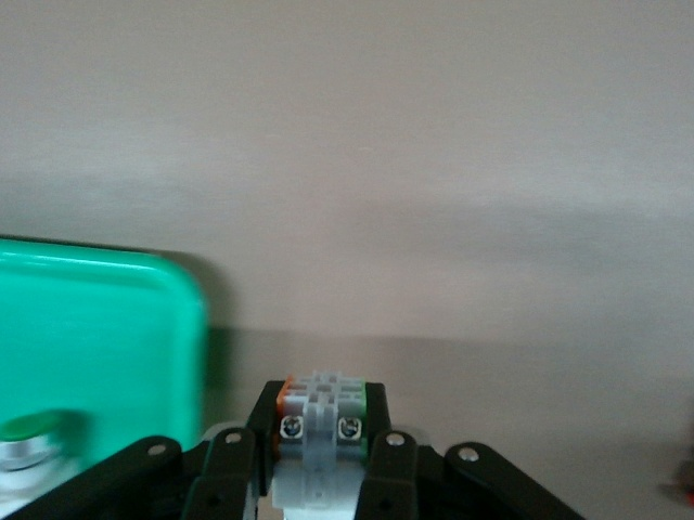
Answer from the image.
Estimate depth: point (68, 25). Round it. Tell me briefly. Estimated at 21 cm.
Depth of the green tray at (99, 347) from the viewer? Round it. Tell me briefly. About 23 cm.
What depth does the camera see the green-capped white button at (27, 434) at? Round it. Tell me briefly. The depth is 21 cm.
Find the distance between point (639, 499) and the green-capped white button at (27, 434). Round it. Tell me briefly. Approximately 34 cm.
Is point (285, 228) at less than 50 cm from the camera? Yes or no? yes
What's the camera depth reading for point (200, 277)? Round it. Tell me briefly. Depth: 22 cm.
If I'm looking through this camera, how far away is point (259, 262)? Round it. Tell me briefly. About 22 cm from the camera.
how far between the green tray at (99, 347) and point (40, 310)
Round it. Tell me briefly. approx 4 cm
